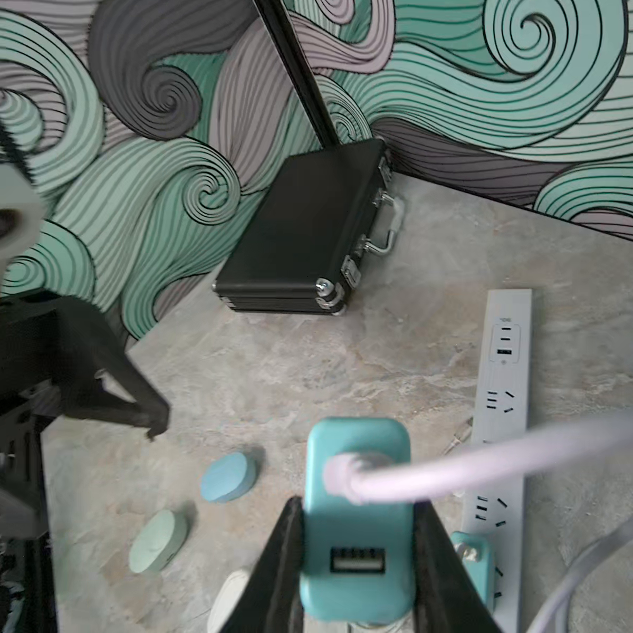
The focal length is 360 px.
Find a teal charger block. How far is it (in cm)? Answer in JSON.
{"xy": [359, 539], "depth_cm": 7.9}
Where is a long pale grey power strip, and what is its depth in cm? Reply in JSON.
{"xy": [492, 504], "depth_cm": 27.5}
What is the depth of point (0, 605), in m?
0.396
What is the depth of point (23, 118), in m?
0.462
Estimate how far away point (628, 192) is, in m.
0.380
